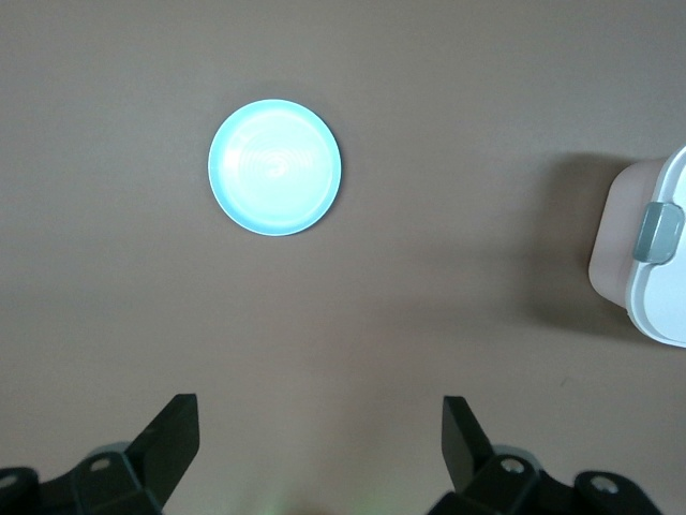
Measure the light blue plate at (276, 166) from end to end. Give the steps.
Physical span ~ 18.5 cm
Edges: (274, 100), (274, 235)
Span in pixels = 235 - 100 = 135 px
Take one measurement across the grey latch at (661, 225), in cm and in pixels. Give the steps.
Physical span ~ 6.8 cm
Edges: (650, 264), (668, 202)
Span in pixels = sqrt((668 - 650)**2 + (264 - 202)**2) = 65 px
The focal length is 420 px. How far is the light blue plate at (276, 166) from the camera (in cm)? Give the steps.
Distance = focal length * physical span / span in pixels = 420 * 18.5 / 135 = 57.6 cm
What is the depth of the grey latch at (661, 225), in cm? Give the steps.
Distance = focal length * physical span / span in pixels = 420 * 6.8 / 65 = 43.9 cm
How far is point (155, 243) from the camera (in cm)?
61.4
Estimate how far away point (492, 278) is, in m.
0.61
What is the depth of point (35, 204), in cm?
60.9
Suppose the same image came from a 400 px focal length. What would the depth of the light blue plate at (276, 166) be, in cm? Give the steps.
Distance = focal length * physical span / span in pixels = 400 * 18.5 / 135 = 54.8 cm
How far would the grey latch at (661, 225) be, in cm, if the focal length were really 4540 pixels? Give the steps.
Distance = focal length * physical span / span in pixels = 4540 * 6.8 / 65 = 475.0 cm
